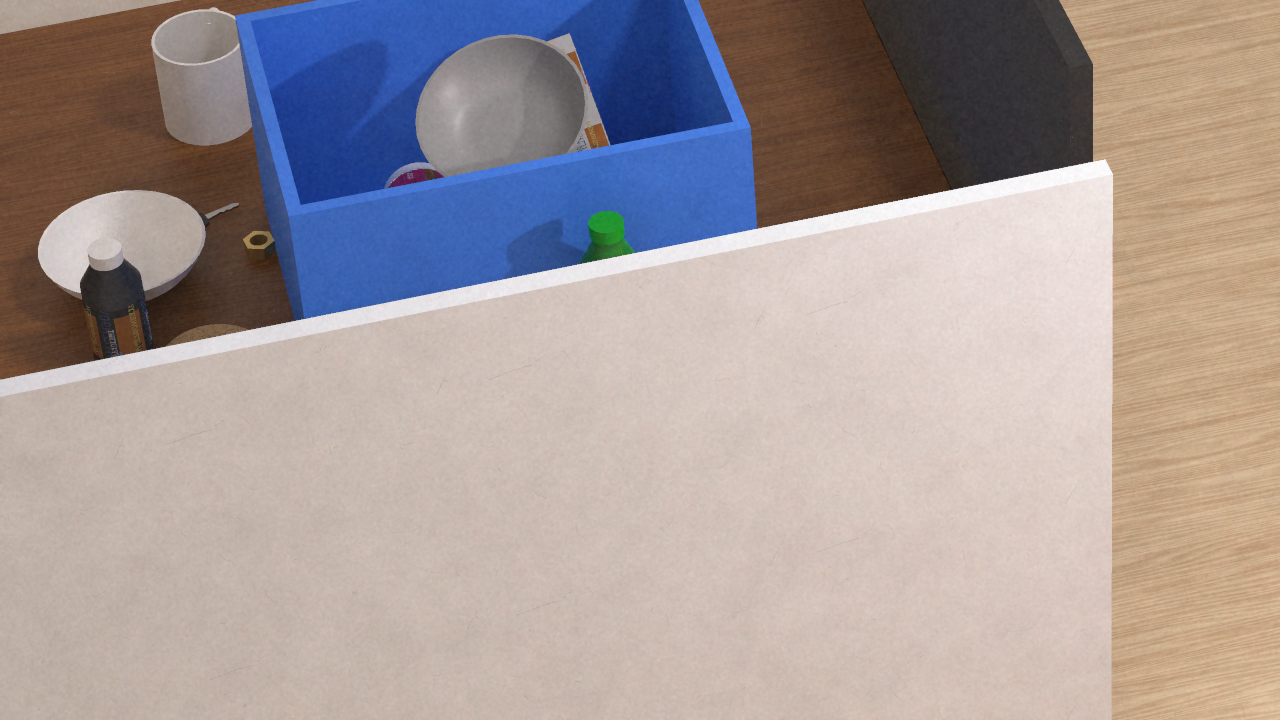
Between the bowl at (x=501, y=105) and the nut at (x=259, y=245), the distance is 1.0 ft.
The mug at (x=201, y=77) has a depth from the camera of 13.3 ft.
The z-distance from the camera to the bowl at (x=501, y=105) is 12.6 ft.
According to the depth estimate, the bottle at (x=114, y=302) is 12.5 ft from the camera.
